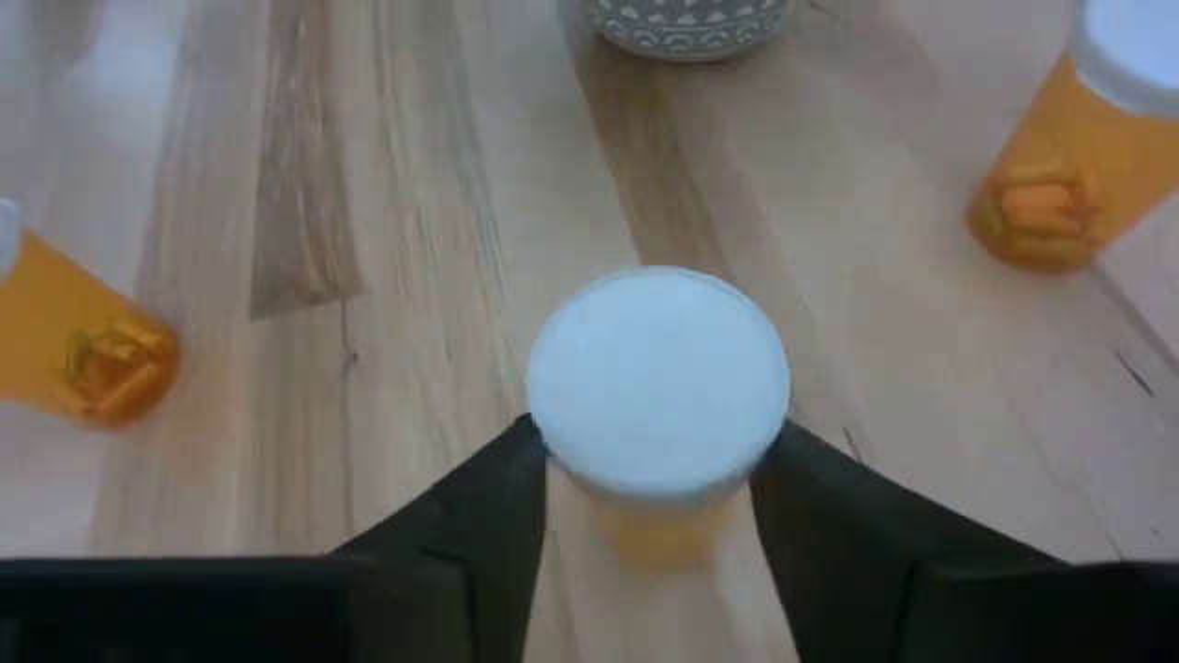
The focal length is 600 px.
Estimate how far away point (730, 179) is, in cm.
20.7
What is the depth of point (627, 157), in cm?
21.7
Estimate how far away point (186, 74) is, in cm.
27.0
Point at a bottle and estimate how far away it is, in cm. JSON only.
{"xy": [1082, 175], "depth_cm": 15.2}
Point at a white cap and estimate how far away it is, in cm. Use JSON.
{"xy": [656, 365], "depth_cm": 9.9}
